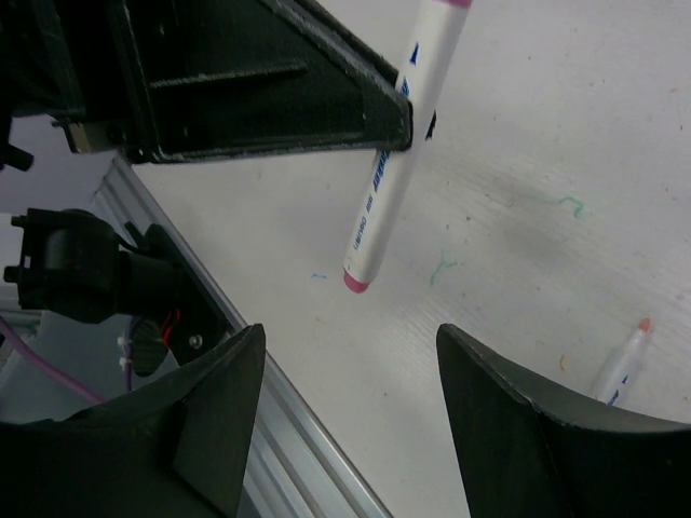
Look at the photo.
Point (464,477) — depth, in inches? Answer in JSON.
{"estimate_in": 4.5}

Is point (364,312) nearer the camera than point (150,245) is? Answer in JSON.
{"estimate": true}

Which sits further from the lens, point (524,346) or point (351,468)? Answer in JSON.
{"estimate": "point (351,468)"}

